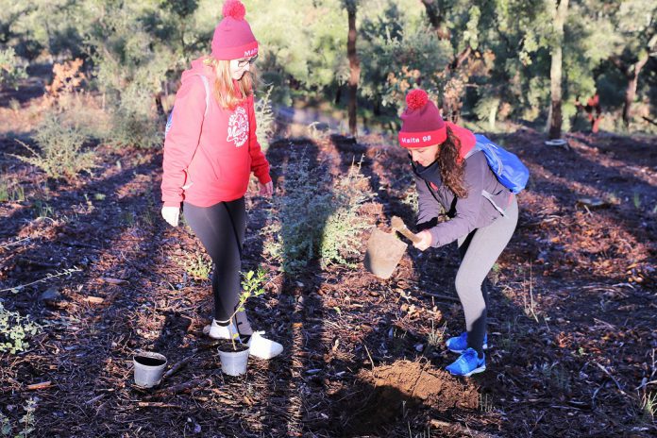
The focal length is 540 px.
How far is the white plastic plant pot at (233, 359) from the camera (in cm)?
305.3
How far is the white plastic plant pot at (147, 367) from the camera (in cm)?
286.1
